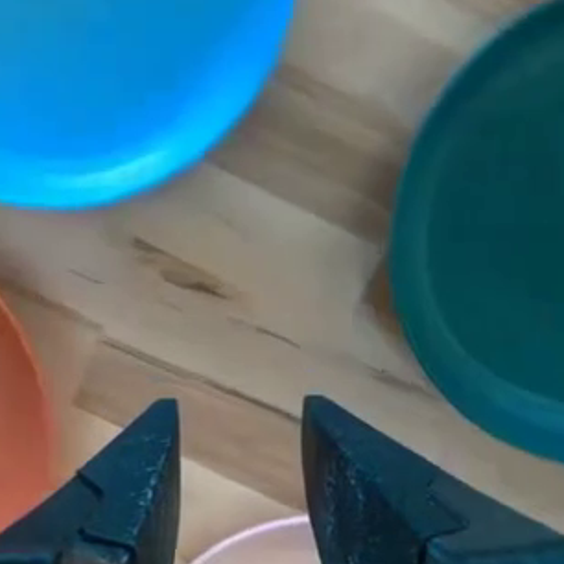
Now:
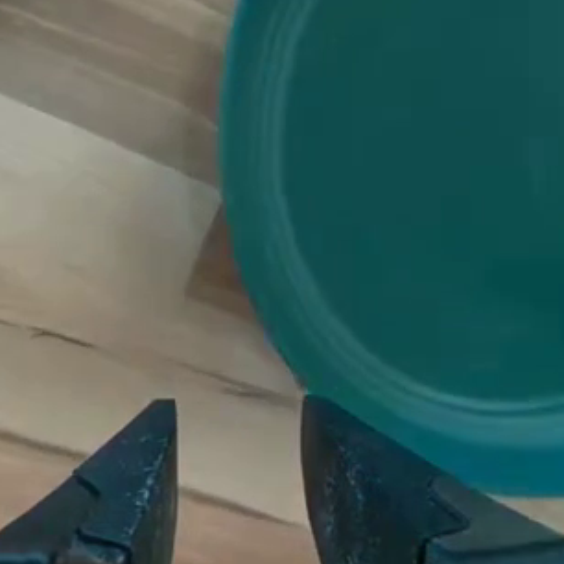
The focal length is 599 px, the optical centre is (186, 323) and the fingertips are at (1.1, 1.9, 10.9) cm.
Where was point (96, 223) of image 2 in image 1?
[302, 264]
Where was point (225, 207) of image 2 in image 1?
[387, 259]
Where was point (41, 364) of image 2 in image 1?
[256, 348]
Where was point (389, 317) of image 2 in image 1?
[488, 337]
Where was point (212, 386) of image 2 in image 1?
[363, 371]
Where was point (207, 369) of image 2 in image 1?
[361, 360]
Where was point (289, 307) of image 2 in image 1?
[420, 324]
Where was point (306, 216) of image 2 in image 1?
[438, 267]
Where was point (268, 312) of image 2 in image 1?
[408, 327]
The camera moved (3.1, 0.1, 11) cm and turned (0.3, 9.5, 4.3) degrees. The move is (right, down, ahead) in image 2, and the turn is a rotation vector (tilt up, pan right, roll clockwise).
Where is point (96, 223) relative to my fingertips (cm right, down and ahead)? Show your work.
Match in image 1: (302, 264)
Lens distortion: small
Corrected for the turn = (302, 264) rotated by (-0.3, -9.5, -4.3) degrees = (197, 263)
Parallax in x = 197 - 96 = 101 px
Pixels from centre = 197 - 186 = 11 px
Depth = (focal length × move right - pixels from centre × move ahead) / parallax = (599 × 3.1 - 11 × 11) / 101 = (1856.9 - 121) / 101 = 1735.9 / 101 = 17.2 cm
Right of the camera = (x - centre x) × depth / focal length = (96 - 186) × 17.2 / 599 = -2.6 cm
Down from the camera = (y - centre y) × depth / focal length = (223 - 323) × 17.2 / 599 = -2.9 cm
From the fingertips = (right, down, depth) - fingertips = (-2.6, -2.9, 17.2) - (1.1, 1.9, 10.9) = (-3.7, -4.8, 6.3) cm
Between the fingers? no
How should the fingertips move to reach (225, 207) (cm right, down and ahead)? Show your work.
Match in image 1: (387, 259)
Lens distortion: small
Corrected for the turn = (387, 259) rotated by (-0.3, -9.5, -4.3) degrees = (276, 254)
Parallax in x = 276 - 225 = 51 px
Pixels from centre = 276 - 186 = 90 px
Depth = (focal length × move right - pixels from centre × move ahead) / parallax = (599 × 3.1 - 90 × 11) / 51 = (1856.9 - 990) / 51 = 866.9 / 51 = 17.0 cm
Right of the camera = (x - centre x) × depth / focal length = (225 - 186) × 17.0 / 599 = 1.1 cm
Down from the camera = (y - centre y) × depth / focal length = (207 - 323) × 17.0 / 599 = -3.3 cm
From the fingertips = (right, down, depth) - fingertips = (1.1, -3.3, 17.0) - (1.1, 1.9, 10.9) = (0.0, -5.2, 6.1) cm
Between the fingers? no
